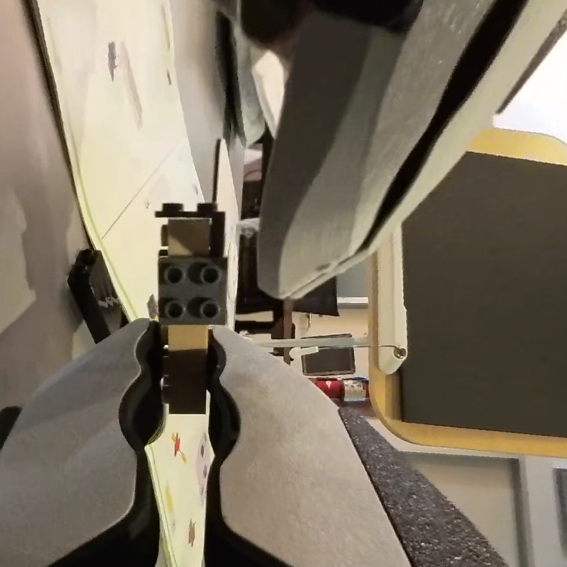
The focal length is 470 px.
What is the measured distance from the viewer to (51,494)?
0.064 meters

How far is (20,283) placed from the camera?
0.119 metres

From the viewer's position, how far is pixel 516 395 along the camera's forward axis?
0.475 m

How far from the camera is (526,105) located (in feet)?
15.544

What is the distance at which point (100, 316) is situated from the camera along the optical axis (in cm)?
15.8

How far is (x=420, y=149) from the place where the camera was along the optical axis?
0.103 meters

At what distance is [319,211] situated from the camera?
91 mm

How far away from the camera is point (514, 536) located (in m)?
3.469

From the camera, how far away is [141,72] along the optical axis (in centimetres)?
23.3

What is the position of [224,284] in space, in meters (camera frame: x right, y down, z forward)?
(-0.015, 0.001, 0.112)
